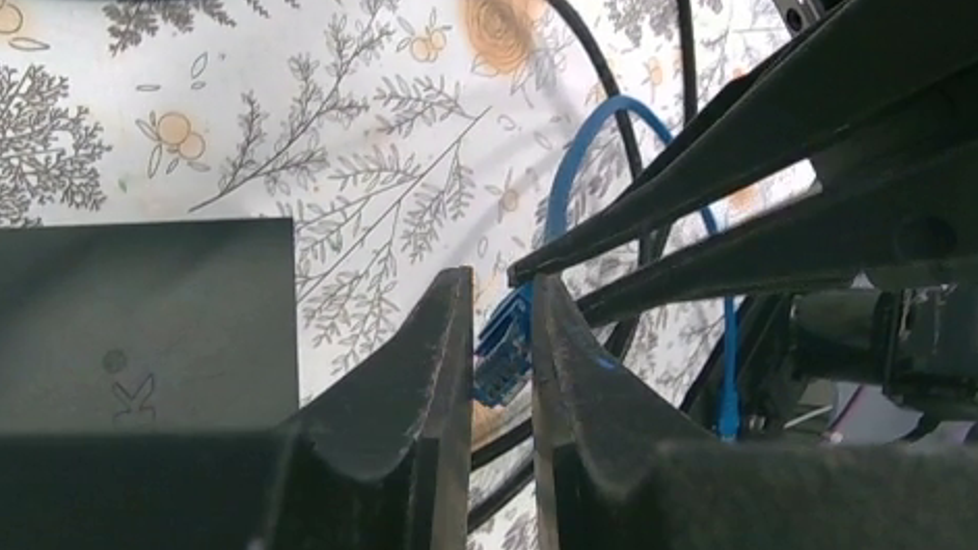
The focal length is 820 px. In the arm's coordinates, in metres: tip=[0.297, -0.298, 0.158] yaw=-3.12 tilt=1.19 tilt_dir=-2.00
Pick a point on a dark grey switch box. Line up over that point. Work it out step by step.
Dark grey switch box: at (144, 324)
Spot straight below the gripper: (204, 286)
Offset right in the picture ≈ -0.016 m
Offset up in the picture ≈ -0.011 m
Picture right, in the arm's axes = (cos(yaw), sin(yaw)) = (cos(-3.12), sin(-3.12)) = (-1.000, -0.022)
Picture up, in the arm's axes = (-sin(yaw), cos(yaw)) = (0.022, -1.000)
Move = offset right * picture right + offset up * picture up = -0.016 * (-1.000, -0.022) + (-0.011) * (0.022, -1.000) = (0.016, 0.011) m
Goal = tip + move = (0.297, -0.298) + (0.016, 0.011) = (0.313, -0.287) m
Distance to move = sqrt(0.016^2 + 0.011^2) = 0.019 m
Lined up to begin with (within 0.02 m)? 0.019 < 0.02, so yes
